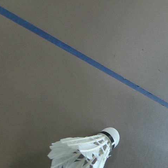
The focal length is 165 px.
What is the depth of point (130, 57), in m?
0.298
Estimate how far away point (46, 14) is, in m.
0.235
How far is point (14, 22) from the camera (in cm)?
21.0
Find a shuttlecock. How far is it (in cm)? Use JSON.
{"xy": [83, 150], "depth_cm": 15.6}
